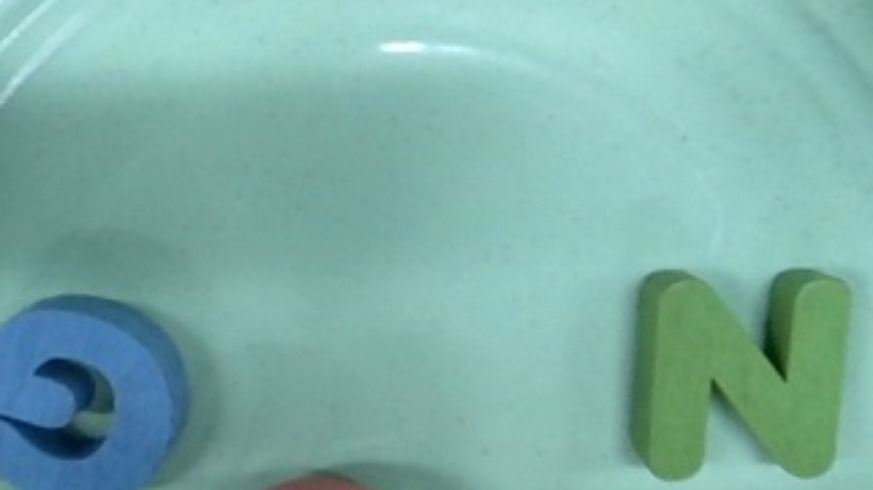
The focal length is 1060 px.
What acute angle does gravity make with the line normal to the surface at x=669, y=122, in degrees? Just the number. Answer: 3
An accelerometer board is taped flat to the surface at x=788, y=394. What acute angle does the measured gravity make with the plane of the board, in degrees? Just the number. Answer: 86
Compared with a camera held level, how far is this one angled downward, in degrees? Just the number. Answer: 77
